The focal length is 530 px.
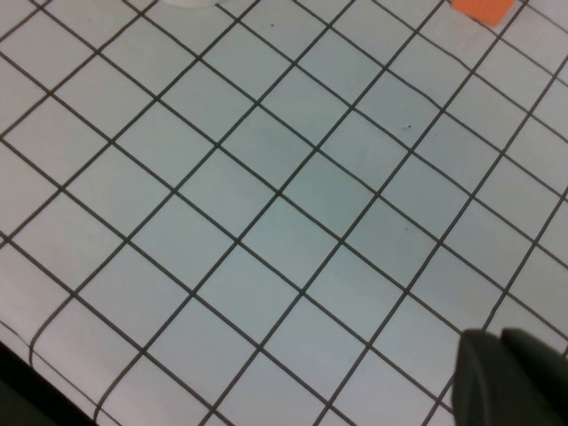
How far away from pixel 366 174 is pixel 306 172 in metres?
0.04

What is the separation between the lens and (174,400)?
11.25 inches

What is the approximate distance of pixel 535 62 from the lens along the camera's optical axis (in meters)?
0.39

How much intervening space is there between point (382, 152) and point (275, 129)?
0.07m

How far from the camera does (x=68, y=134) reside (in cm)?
32.0

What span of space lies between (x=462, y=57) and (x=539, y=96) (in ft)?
0.20

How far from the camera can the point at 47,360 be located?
283 mm

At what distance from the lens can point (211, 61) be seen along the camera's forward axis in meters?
0.35

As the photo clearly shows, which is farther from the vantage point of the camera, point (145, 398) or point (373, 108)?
point (373, 108)

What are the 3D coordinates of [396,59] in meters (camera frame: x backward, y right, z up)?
(-0.370, 0.082, 0.110)

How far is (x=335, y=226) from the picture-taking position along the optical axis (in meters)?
0.33

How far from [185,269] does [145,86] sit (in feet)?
0.39

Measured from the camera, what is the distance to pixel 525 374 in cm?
9.1

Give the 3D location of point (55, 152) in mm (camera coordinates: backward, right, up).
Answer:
(-316, -129, 40)

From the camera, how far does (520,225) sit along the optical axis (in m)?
0.35

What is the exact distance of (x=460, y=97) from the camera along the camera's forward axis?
1.209 feet

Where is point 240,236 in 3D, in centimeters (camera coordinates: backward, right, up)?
(-31.7, -2.2, -1.0)

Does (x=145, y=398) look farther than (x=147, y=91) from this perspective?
No

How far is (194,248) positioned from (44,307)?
0.280 feet

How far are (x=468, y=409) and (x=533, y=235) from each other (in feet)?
0.90
